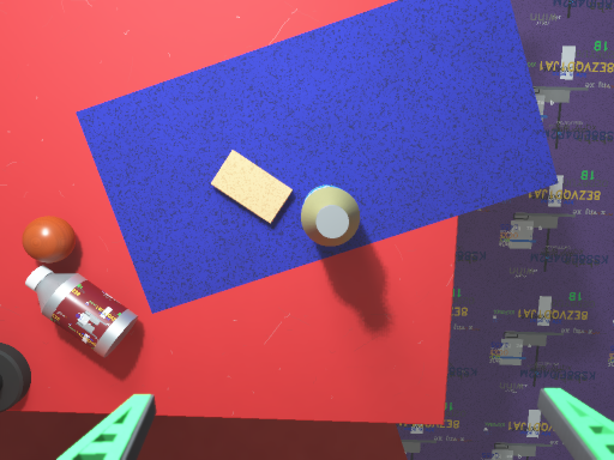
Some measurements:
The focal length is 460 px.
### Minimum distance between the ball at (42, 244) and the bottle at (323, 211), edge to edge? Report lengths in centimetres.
27.9 cm.

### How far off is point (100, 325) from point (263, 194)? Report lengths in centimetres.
24.4 cm.

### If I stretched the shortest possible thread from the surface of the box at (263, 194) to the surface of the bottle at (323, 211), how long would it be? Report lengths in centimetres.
1.8 cm.

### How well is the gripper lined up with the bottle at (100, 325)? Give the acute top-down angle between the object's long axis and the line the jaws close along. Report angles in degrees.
38°.

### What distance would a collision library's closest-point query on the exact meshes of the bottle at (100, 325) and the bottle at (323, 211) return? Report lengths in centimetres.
23.9 cm.

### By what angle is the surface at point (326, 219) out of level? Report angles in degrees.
0°.

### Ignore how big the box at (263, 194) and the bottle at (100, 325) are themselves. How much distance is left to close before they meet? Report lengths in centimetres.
18.6 cm.

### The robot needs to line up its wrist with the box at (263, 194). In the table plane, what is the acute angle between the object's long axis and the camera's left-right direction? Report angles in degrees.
34°.

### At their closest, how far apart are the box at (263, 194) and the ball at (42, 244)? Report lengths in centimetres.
17.6 cm.

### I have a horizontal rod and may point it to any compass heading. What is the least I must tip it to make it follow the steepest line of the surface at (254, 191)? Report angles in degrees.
0°.

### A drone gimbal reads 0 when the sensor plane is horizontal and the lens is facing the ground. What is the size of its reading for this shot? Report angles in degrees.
7°.

